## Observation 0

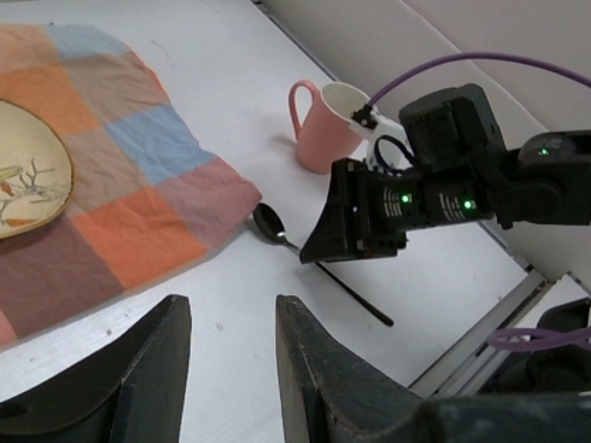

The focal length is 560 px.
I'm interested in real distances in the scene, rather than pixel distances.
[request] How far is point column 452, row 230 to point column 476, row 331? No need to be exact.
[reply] 166 millimeters
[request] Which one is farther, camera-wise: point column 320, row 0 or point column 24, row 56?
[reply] point column 320, row 0
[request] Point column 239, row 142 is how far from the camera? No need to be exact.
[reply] 734 millimeters
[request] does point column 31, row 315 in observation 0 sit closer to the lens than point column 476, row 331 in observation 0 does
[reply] yep
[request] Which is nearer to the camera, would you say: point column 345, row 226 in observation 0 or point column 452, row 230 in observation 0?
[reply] point column 345, row 226 in observation 0
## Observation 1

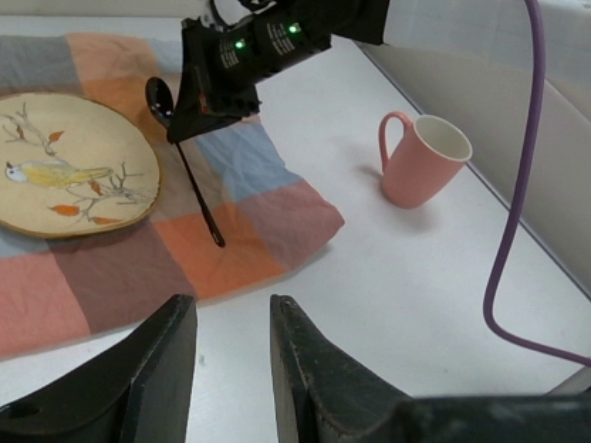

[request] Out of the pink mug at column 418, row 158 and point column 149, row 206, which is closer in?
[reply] point column 149, row 206
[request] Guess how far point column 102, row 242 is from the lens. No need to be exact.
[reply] 505 millimeters
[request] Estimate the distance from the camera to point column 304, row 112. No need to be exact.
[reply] 799 millimeters
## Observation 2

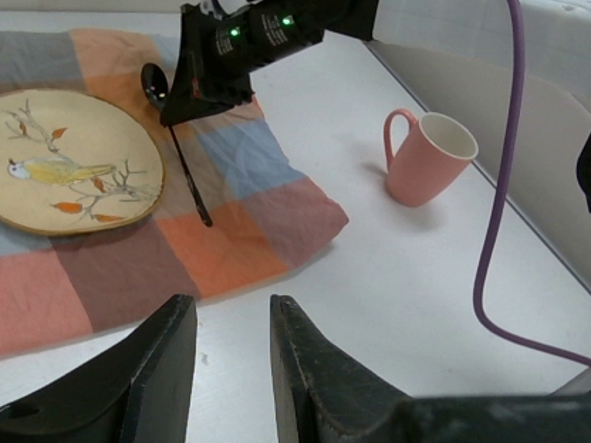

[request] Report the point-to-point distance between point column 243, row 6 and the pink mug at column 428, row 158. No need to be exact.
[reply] 283 millimeters
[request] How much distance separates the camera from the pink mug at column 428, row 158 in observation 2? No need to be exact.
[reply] 678 millimeters
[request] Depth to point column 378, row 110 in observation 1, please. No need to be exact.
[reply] 888 millimeters
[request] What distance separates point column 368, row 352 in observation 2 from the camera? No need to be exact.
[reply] 560 millimeters
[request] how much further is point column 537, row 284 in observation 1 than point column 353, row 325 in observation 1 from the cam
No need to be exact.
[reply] 175 millimeters
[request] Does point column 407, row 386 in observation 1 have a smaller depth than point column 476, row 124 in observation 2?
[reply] yep
